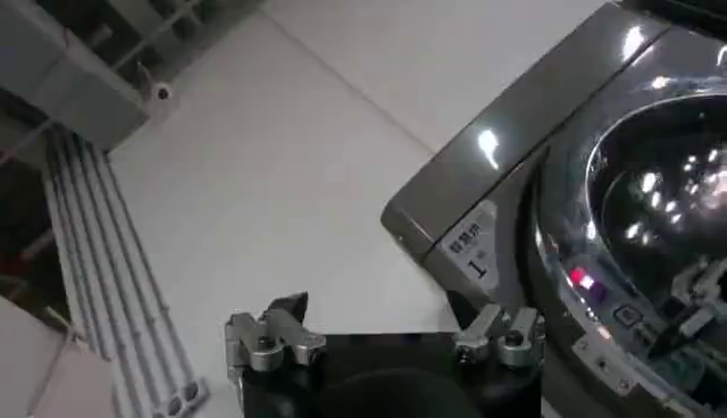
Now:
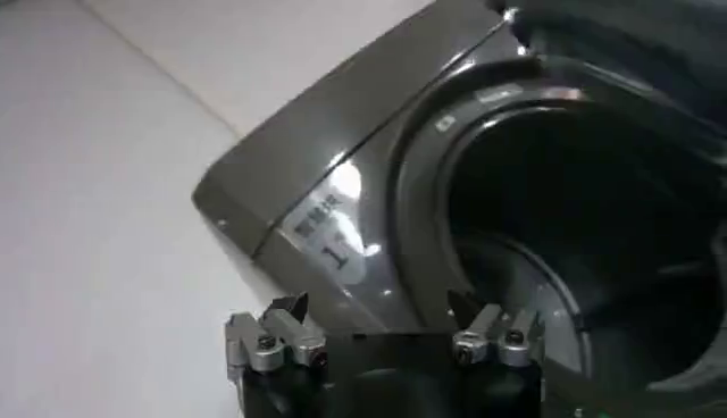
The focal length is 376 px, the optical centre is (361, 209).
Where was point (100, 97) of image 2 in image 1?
[287, 105]
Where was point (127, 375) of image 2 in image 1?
[320, 323]
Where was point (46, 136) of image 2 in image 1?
[256, 141]
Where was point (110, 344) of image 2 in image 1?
[308, 300]
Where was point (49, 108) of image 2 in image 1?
[256, 118]
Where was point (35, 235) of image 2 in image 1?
[256, 217]
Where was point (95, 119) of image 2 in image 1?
[286, 125]
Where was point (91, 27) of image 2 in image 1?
[277, 45]
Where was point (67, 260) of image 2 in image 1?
[277, 236]
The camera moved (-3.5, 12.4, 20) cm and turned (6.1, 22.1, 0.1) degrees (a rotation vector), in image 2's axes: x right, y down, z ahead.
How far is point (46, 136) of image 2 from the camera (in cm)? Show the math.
Same point in image 1: (256, 141)
Lens distortion: small
Without the rotation = (256, 141) rotated by (-6.1, -22.1, -0.1) degrees = (74, 172)
Disparity in y = 172 - 136 = 36 px
Pixels from centre = 172 - 209 = -37 px
Depth = (focal length * move down - pixels from centre * move ahead) / disparity = (376 * 12.4 - (-37) * 20) / 36 = (4662.4 - (-740)) / 36 = 5402.4 / 36 = 150.1 cm
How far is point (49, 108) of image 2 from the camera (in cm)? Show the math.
Same point in image 1: (256, 118)
Lens distortion: small
Without the rotation = (256, 118) rotated by (-6.1, -22.1, -0.1) degrees = (75, 146)
Disparity in y = 146 - 108 = 38 px
Pixels from centre = 146 - 209 = -63 px
Depth = (focal length * move down - pixels from centre * move ahead) / disparity = (376 * 12.4 - (-63) * 20) / 38 = (4662.4 - (-1260)) / 38 = 5922.4 / 38 = 155.9 cm
